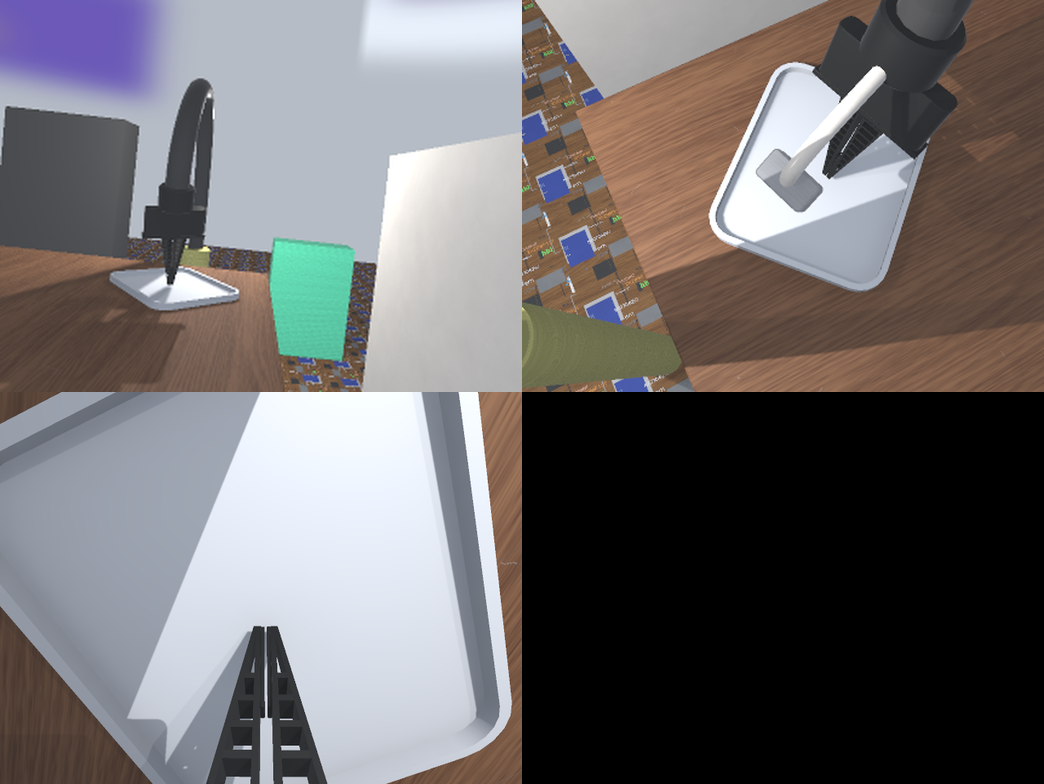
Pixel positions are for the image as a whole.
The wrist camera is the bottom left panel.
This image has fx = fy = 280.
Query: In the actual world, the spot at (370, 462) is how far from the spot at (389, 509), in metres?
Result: about 0.022 m
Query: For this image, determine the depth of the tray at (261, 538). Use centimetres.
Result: about 12.3 cm
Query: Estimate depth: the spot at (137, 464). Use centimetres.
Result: about 11.0 cm
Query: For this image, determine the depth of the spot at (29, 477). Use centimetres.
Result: about 10.9 cm
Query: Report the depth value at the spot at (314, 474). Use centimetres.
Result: about 11.5 cm
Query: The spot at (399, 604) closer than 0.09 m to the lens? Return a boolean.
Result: false
